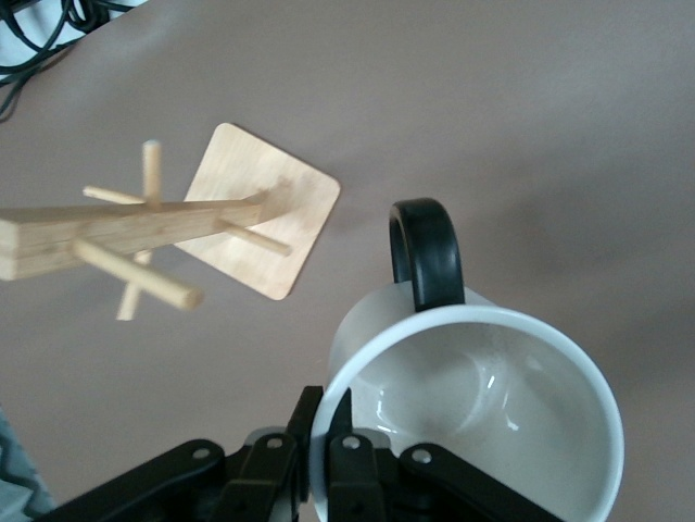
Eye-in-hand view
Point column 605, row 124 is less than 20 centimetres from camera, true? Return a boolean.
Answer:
false
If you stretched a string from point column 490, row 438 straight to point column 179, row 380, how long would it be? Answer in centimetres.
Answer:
47.9 centimetres
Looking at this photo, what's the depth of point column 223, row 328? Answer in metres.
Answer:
0.536 metres
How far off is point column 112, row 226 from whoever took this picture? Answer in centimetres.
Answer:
22.9 centimetres
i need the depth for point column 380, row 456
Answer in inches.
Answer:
4.7 inches
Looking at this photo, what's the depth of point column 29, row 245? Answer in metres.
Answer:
0.179 metres
